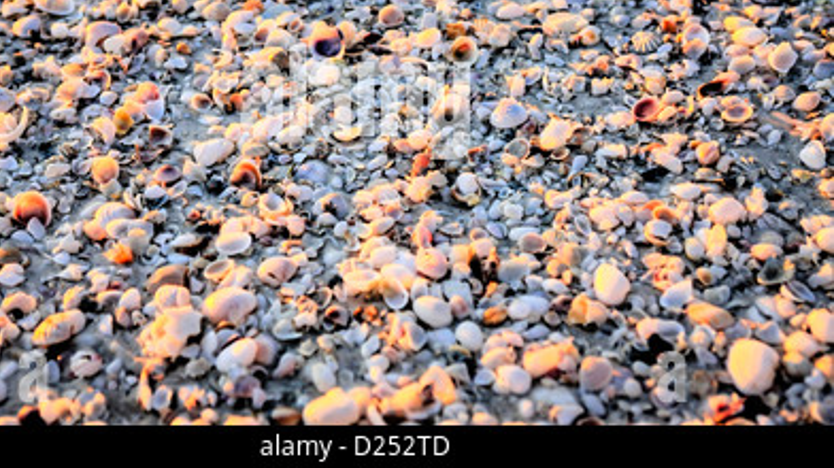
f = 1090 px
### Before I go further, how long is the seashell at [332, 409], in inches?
1.2 inches

